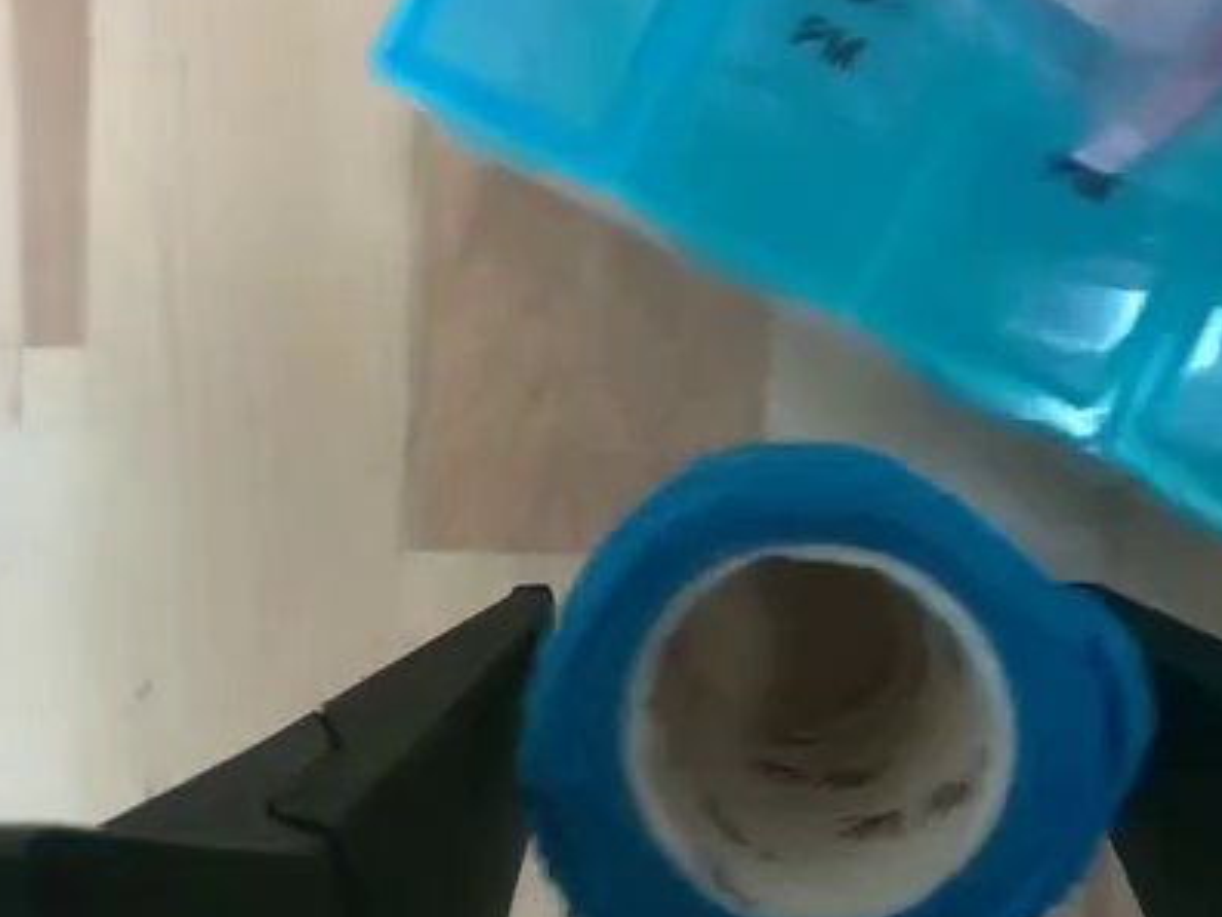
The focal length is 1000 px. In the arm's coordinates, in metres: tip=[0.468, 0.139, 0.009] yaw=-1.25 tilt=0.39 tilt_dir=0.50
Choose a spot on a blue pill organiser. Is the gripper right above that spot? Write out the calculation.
Blue pill organiser: at (1174, 257)
Spot straight below the gripper: (806, 604)
Error right in the picture ≈ 0.034 m
Error up in the picture ≈ 0.036 m
Picture right, in the arm's axes = (cos(yaw), sin(yaw)) = (cos(-1.25), sin(-1.25)) = (0.315, -0.949)
Picture up, in the arm's axes = (-sin(yaw), cos(yaw)) = (0.949, 0.315)
Move = error right × picture right + error up × picture up = 0.034 × (0.315, -0.949) + 0.036 × (0.949, 0.315) = (0.045, -0.021) m
Goal = tip + move = (0.468, 0.139) + (0.045, -0.021) = (0.513, 0.118) m
Length of the move = √(0.045² + (-0.021)²) = 0.050 m
Lined up (within 0.02 m)? 0.050 ≥ 0.02, so no
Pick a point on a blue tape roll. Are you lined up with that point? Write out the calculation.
Blue tape roll: at (800, 708)
Spot straight below the gripper: (806, 604)
Error right in the picture ≈ 0.000 m
Error up in the picture ≈ -0.013 m
Picture right, in the arm's axes = (cos(yaw), sin(yaw)) = (cos(-1.25), sin(-1.25)) = (0.315, -0.949)
Picture up, in the arm's axes = (-sin(yaw), cos(yaw)) = (0.949, 0.315)
Move = error right × picture right + error up × picture up = 0.000 × (0.315, -0.949) + (-0.013) × (0.949, 0.315) = (-0.012, -0.004) m
Goal = tip + move = (0.468, 0.139) + (-0.012, -0.004) = (0.456, 0.135) m
Length of the move = √((-0.012)² + (-0.004)²) = 0.013 m
Lined up (within 0.02 m)? 0.013 < 0.02, so yes
